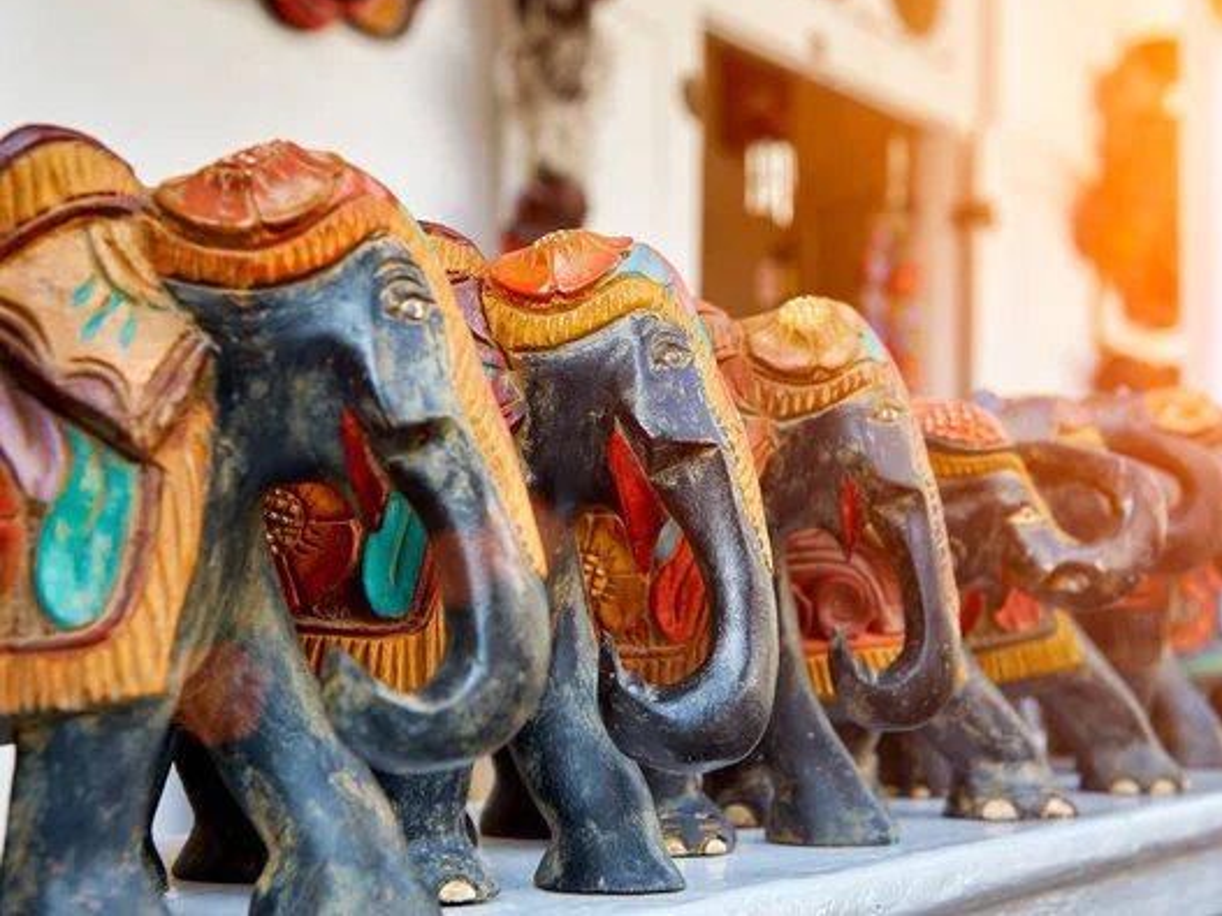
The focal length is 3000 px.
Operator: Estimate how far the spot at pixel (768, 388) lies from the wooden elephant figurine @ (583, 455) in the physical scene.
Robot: 12.3 cm
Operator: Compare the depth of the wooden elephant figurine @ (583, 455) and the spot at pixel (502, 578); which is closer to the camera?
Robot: the spot at pixel (502, 578)
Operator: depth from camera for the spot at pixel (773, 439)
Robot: 103.3 cm
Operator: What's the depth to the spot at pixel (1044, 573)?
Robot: 112.2 cm
